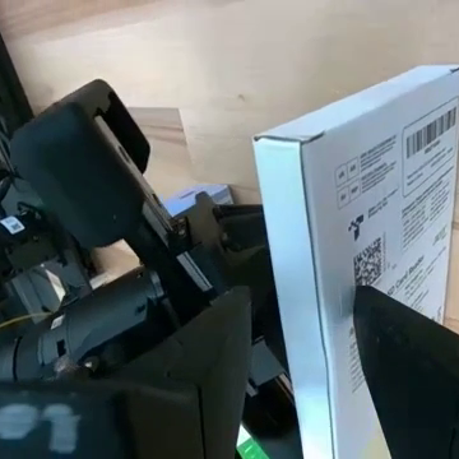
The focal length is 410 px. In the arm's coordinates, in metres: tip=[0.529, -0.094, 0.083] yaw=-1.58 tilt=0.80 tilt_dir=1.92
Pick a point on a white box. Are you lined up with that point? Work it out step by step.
White box: at (375, 242)
Spot straight below the gripper: (439, 199)
Gap right in the image: about 0.008 m, ignoring height (the point only appears left of the landing spot because of the viewpoint)
Gap up in the image: about 0.015 m, ignoring height (the point only appears below the landing spot because of the viewpoint)
Image right, in the arm's axes = (cos(yaw), sin(yaw)) = (cos(-1.58), sin(-1.58)) = (-0.009, -1.000)
Image up, in the arm's axes = (-sin(yaw), cos(yaw)) = (1.000, -0.009)
Move = gap right * image right + gap up * image up = 0.008 * (-0.009, -1.000) + 0.015 * (1.000, -0.009) = (0.015, -0.008) m
Goal = tip + move = (0.529, -0.094) + (0.015, -0.008) = (0.544, -0.102) m
Distance to move = sqrt(0.015^2 + (-0.008)^2) = 0.017 m
Lined up (within 0.02 m)? 0.017 < 0.02, so yes
